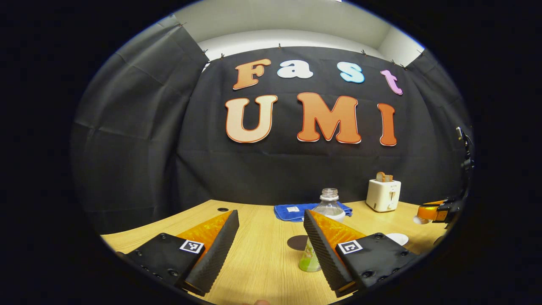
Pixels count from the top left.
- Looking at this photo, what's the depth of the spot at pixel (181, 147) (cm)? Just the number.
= 72.5
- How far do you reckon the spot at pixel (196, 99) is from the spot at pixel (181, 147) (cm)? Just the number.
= 38.4
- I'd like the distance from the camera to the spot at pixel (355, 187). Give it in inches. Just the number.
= 25.4
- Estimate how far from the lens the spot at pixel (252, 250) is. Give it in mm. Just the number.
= 270
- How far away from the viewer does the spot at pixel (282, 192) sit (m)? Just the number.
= 0.674
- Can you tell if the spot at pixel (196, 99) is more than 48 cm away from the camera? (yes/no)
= Yes
